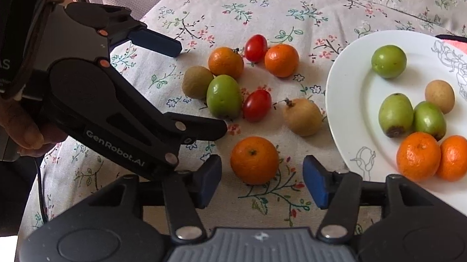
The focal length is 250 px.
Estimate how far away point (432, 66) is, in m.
0.205
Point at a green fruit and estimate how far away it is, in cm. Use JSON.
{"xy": [396, 113], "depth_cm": 15.4}
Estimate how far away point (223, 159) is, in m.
0.173
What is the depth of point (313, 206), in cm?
14.8
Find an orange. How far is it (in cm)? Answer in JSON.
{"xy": [254, 160], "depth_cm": 14.6}
